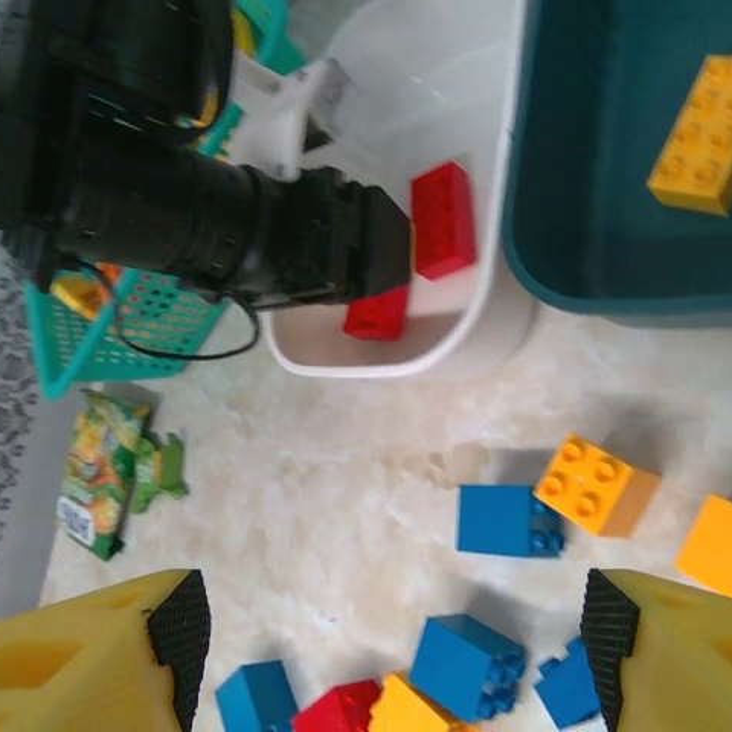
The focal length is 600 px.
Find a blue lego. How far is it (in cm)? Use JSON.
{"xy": [470, 667], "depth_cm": 26.6}
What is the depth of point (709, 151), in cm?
25.9
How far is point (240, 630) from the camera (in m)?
0.42
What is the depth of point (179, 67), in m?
0.22
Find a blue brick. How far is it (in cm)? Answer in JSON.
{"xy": [504, 519], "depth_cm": 27.2}
